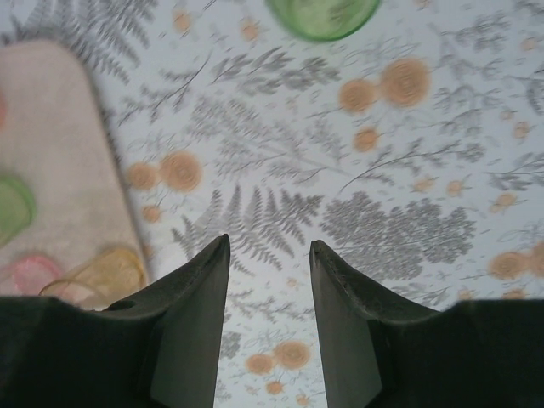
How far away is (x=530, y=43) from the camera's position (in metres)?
0.261

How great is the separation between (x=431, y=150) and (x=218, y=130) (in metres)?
0.192

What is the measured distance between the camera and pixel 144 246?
0.351 meters

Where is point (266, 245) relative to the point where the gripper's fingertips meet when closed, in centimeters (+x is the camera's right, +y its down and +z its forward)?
(-0.6, 2.4, 18.9)

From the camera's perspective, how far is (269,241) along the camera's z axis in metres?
0.337

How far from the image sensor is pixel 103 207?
339mm

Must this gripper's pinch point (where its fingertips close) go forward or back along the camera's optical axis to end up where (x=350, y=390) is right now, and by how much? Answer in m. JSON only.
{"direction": "back", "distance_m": 0.072}

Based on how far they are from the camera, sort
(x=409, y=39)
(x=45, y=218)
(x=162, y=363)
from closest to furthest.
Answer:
(x=162, y=363)
(x=409, y=39)
(x=45, y=218)

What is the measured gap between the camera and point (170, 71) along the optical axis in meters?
0.294

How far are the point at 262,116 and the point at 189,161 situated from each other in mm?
82

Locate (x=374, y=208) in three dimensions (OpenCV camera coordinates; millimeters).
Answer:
(95, 6, 316)

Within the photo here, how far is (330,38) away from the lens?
273 millimetres

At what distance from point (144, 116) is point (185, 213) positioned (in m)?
0.100

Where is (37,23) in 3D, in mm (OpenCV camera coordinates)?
(-207, -157, 291)

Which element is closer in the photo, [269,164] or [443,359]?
[443,359]

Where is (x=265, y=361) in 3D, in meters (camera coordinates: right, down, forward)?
(-0.009, 0.184, 0.385)

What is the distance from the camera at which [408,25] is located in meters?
0.265

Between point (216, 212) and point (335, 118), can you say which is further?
point (216, 212)

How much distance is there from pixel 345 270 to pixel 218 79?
0.239 meters

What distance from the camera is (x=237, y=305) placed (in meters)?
0.365

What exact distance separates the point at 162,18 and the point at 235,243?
8.42 inches

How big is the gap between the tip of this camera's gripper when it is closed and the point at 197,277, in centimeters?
5.6

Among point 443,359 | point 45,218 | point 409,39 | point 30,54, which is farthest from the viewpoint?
point 45,218

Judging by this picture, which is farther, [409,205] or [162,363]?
[409,205]

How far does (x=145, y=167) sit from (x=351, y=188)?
19.8cm

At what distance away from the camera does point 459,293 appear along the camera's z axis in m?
0.335

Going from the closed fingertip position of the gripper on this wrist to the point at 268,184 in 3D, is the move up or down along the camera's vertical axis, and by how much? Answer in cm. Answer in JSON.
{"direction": "up", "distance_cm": 3.6}
